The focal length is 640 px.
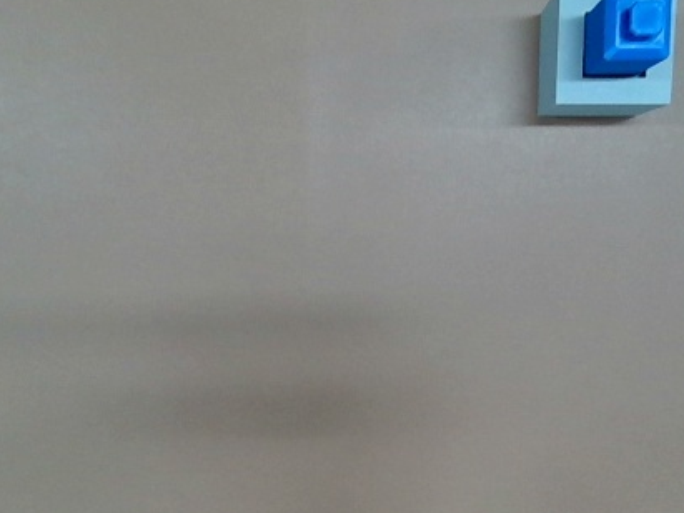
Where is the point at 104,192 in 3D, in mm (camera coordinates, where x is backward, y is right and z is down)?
(-634, -225, -60)

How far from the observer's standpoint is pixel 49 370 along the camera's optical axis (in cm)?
65.7

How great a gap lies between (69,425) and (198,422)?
13.4 centimetres

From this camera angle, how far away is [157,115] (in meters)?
0.622

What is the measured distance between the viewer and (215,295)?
24.84 inches

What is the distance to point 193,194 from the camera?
62.5cm

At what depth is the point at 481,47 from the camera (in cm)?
58.2

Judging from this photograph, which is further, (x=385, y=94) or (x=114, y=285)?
(x=114, y=285)

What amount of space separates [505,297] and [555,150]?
0.143 meters

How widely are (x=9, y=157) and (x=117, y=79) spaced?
5.14 inches

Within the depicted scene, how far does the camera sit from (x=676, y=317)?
582mm

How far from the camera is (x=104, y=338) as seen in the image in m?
0.648

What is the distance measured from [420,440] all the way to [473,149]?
0.286m

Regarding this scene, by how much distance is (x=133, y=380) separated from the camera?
25.51 inches

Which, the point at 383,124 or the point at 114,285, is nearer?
the point at 383,124

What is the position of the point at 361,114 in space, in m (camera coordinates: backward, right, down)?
(-0.600, 0.019, -0.131)

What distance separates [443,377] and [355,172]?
8.39 inches

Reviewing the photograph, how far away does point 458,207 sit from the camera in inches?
23.51

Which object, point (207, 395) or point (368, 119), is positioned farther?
point (207, 395)

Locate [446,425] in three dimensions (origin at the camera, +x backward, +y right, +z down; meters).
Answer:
(-0.616, 0.103, 0.166)

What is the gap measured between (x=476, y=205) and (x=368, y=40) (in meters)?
0.179
